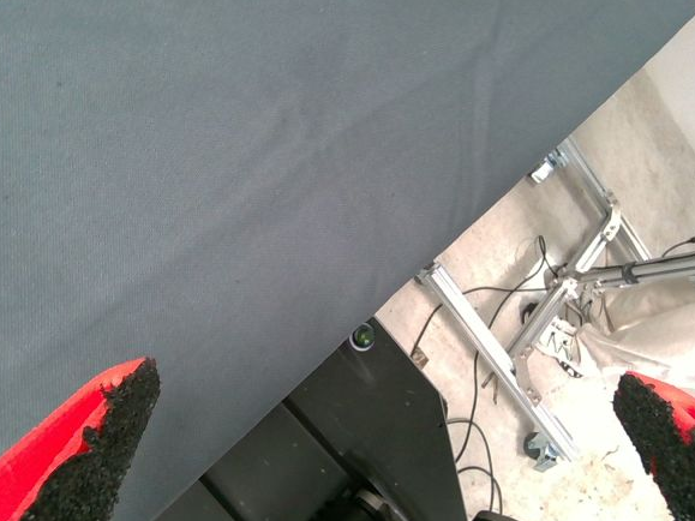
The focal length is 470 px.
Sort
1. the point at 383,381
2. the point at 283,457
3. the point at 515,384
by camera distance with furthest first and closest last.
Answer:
the point at 515,384 > the point at 383,381 > the point at 283,457

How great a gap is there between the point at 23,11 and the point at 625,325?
134.5 cm

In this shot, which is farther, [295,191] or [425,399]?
[425,399]

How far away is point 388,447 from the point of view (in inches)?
30.55

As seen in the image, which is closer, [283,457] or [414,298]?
[283,457]

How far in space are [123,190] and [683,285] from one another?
119.9cm

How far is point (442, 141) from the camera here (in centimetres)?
21.6

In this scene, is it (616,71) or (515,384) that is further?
(515,384)

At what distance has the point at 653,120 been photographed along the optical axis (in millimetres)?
1682

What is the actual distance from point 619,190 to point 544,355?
655 mm

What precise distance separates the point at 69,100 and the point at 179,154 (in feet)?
0.122

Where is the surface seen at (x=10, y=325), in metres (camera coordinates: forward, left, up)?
(0.133, 0.098, -0.019)

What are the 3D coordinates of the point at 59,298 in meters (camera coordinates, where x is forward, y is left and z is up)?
(0.140, 0.087, -0.011)

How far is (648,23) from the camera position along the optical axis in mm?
310

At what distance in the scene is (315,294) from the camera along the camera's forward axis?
176mm

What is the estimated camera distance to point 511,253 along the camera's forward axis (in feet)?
4.233

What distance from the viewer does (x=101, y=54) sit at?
15.7cm

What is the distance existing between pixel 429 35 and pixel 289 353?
0.163 meters

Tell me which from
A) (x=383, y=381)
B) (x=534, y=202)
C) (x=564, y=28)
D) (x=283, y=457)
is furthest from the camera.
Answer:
(x=534, y=202)

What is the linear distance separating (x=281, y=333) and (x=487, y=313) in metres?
1.127

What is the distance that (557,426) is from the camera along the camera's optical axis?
113.1 cm

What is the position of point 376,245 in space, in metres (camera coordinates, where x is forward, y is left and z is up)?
(0.191, -0.012, 0.006)

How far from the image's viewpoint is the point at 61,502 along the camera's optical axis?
0.215 feet
